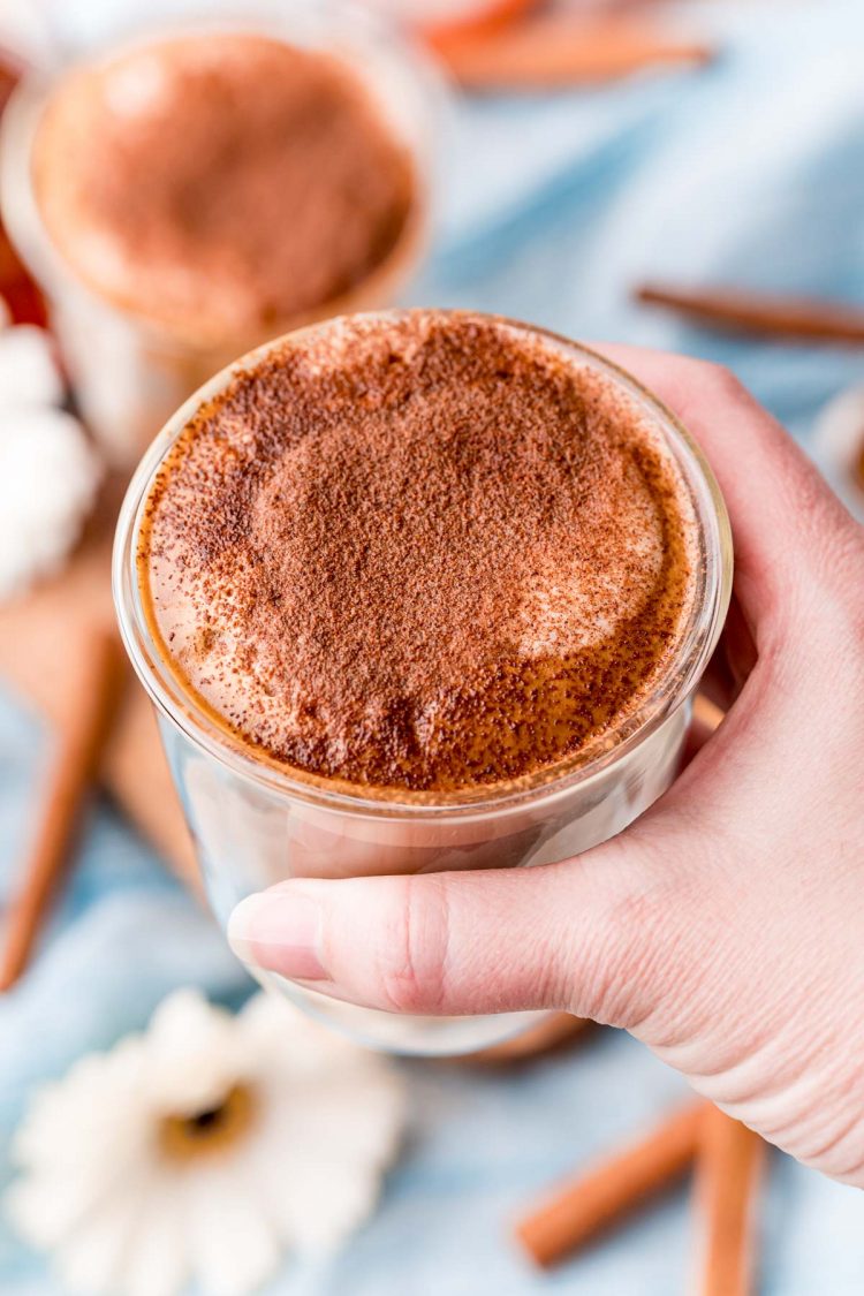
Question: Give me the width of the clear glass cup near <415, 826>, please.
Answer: 97 millimeters

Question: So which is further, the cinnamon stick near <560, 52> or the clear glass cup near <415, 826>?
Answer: the cinnamon stick

